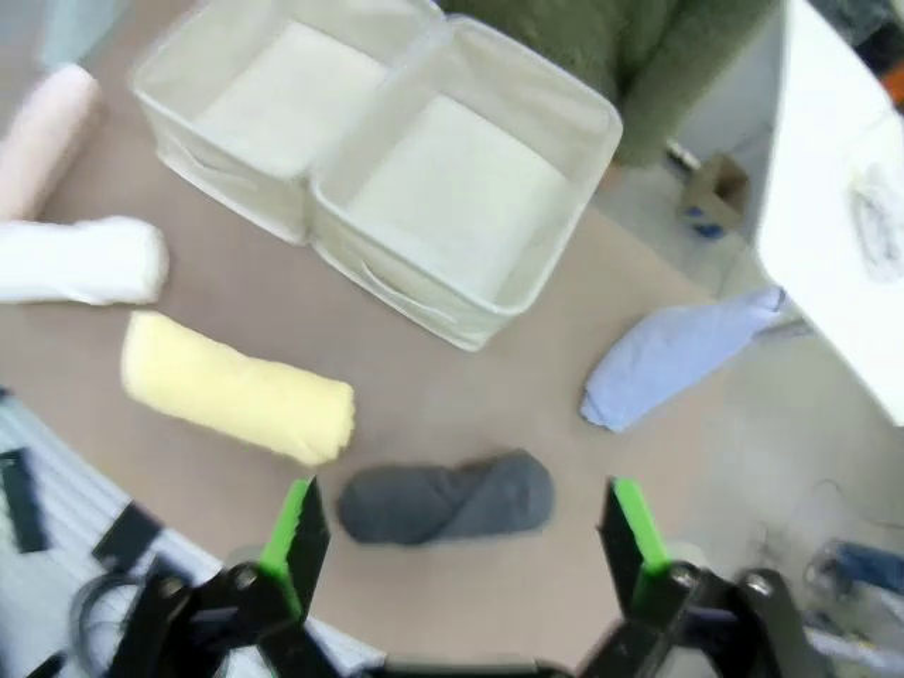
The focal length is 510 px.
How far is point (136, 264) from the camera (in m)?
0.419
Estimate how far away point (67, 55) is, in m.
0.481
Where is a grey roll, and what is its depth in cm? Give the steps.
Position in the image: (445, 497)
Edge pixels: (336, 512), (554, 488)
Span in pixels = √((554 − 336)² + (512 − 488)²) = 219 px
True span ≈ 20.9 cm
Distance = focal length × true span ÷ span in pixels = 510 × 20.9 ÷ 219 = 48.7 cm
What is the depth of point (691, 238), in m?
1.829
